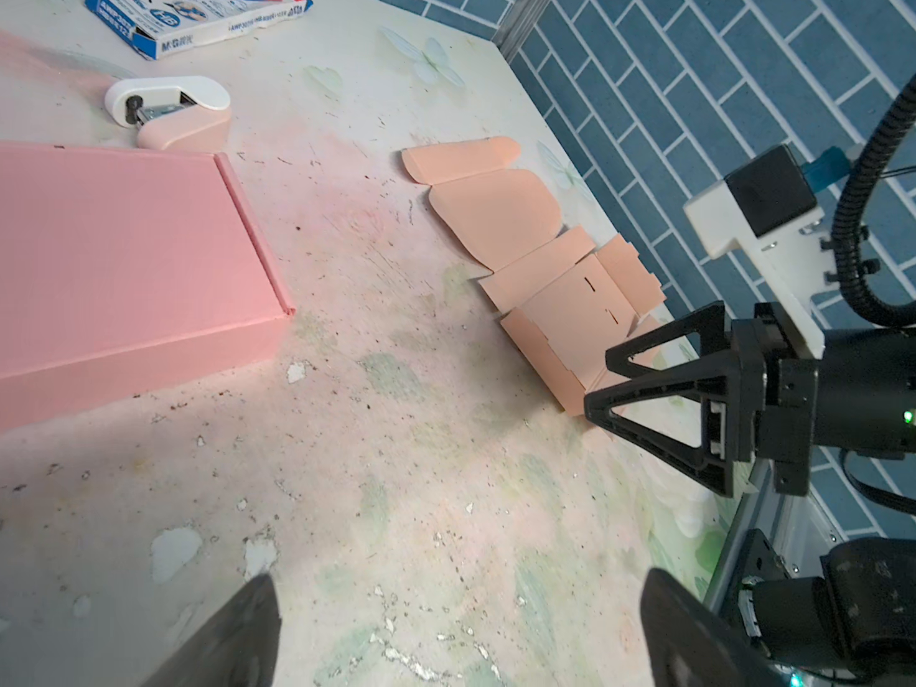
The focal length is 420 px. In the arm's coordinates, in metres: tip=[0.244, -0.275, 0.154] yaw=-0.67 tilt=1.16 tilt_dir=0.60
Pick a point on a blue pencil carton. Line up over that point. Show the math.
Blue pencil carton: pixel (199, 8)
Where the gripper would land: (273, 626)
Gap right in the picture ≈ -0.145 m
Gap up in the picture ≈ 0.374 m
Picture right, in the arm's axes = (cos(yaw), sin(yaw)) = (cos(-0.67), sin(-0.67)) = (0.784, -0.621)
Picture up, in the arm's axes = (-sin(yaw), cos(yaw)) = (0.621, 0.784)
Move = gap right × picture right + gap up × picture up = -0.145 × (0.784, -0.621) + 0.374 × (0.621, 0.784) = (0.119, 0.383) m
Goal = tip + move = (0.244, -0.275) + (0.119, 0.383) = (0.363, 0.108) m
Distance to move = √(0.119² + 0.383²) = 0.401 m
Lined up already (within 0.02 m)? 0.401 ≥ 0.02, so no
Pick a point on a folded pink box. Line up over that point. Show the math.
Folded pink box: pixel (56, 251)
Where the gripper would land: (273, 626)
Gap right in the picture ≈ -0.126 m
Gap up in the picture ≈ 0.120 m
Picture right, in the arm's axes = (cos(yaw), sin(yaw)) = (cos(-0.67), sin(-0.67)) = (0.784, -0.621)
Picture up, in the arm's axes = (-sin(yaw), cos(yaw)) = (0.621, 0.784)
Move = gap right × picture right + gap up × picture up = -0.126 × (0.784, -0.621) + 0.120 × (0.621, 0.784) = (-0.024, 0.172) m
Goal = tip + move = (0.244, -0.275) + (-0.024, 0.172) = (0.220, -0.103) m
Distance to move = √((-0.024)² + 0.172²) = 0.174 m
Lined up already (within 0.02 m)? 0.174 ≥ 0.02, so no
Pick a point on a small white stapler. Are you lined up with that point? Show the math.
Small white stapler: pixel (169, 109)
Where the gripper would land: (273, 626)
Gap right in the picture ≈ -0.127 m
Gap up in the picture ≈ 0.253 m
Picture right, in the arm's axes = (cos(yaw), sin(yaw)) = (cos(-0.67), sin(-0.67)) = (0.784, -0.621)
Picture up, in the arm's axes = (-sin(yaw), cos(yaw)) = (0.621, 0.784)
Move = gap right × picture right + gap up × picture up = -0.127 × (0.784, -0.621) + 0.253 × (0.621, 0.784) = (0.058, 0.277) m
Goal = tip + move = (0.244, -0.275) + (0.058, 0.277) = (0.302, 0.002) m
Distance to move = √(0.058² + 0.277²) = 0.283 m
Lined up (within 0.02 m)? 0.283 ≥ 0.02, so no
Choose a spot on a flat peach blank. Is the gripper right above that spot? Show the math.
Flat peach blank: pixel (527, 218)
Where the gripper would land: (273, 626)
Gap right in the picture ≈ 0.197 m
Gap up in the picture ≈ 0.382 m
Picture right, in the arm's axes = (cos(yaw), sin(yaw)) = (cos(-0.67), sin(-0.67)) = (0.784, -0.621)
Picture up, in the arm's axes = (-sin(yaw), cos(yaw)) = (0.621, 0.784)
Move = gap right × picture right + gap up × picture up = 0.197 × (0.784, -0.621) + 0.382 × (0.621, 0.784) = (0.392, 0.177) m
Goal = tip + move = (0.244, -0.275) + (0.392, 0.177) = (0.636, -0.098) m
Distance to move = √(0.392² + 0.177²) = 0.430 m
Lined up (within 0.02 m)? 0.430 ≥ 0.02, so no
